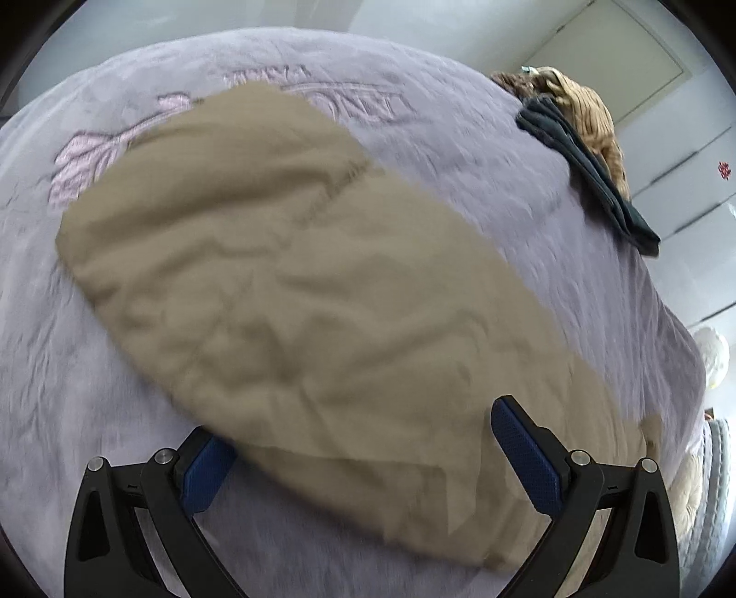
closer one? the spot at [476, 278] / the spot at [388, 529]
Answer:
the spot at [388, 529]
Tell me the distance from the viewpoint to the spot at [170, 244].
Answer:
76 mm
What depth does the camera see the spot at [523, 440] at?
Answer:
79 mm
